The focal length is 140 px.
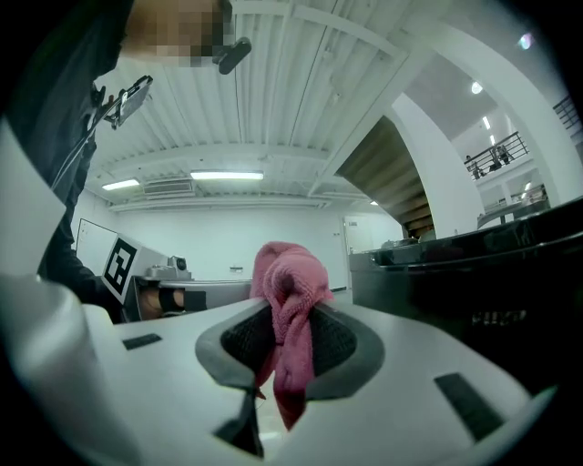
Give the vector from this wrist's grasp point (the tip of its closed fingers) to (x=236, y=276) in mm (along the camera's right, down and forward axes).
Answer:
(-1191, 969, 2835)

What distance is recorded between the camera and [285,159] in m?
2.27

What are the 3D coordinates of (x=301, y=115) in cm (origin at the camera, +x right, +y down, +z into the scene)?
(16.5, -148.7, 144.8)

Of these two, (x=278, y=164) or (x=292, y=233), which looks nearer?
(x=278, y=164)

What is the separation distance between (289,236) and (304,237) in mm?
397

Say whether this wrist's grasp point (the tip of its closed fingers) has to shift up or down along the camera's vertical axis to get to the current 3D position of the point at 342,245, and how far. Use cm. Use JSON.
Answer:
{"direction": "down", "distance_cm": 32.5}

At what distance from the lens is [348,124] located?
141.6 cm

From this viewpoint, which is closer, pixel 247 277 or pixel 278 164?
pixel 278 164

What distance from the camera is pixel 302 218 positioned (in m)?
3.53

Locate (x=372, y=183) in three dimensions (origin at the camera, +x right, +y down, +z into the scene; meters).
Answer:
(1.557, -0.903, 2.281)

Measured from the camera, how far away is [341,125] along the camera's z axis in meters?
1.57

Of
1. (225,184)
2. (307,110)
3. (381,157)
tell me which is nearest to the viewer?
(307,110)

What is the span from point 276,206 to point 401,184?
2.69m

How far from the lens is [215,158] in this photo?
2.05 m

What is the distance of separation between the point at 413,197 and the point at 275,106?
8.556 feet

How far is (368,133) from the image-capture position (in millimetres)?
1508

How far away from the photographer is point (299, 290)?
3.62 inches

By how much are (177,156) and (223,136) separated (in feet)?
2.71

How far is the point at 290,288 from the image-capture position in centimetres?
9.4

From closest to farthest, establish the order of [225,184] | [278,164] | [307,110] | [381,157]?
[307,110]
[381,157]
[278,164]
[225,184]

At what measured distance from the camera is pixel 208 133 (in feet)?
5.08

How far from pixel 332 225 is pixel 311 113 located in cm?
275.7

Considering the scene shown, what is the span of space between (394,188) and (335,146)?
1331 mm

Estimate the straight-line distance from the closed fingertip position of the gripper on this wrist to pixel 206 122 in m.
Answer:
2.24

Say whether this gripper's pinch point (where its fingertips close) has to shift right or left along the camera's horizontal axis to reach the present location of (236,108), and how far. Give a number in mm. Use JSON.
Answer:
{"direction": "left", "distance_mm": 628}

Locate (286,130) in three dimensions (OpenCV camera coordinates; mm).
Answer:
(-36, -1422, 1687)
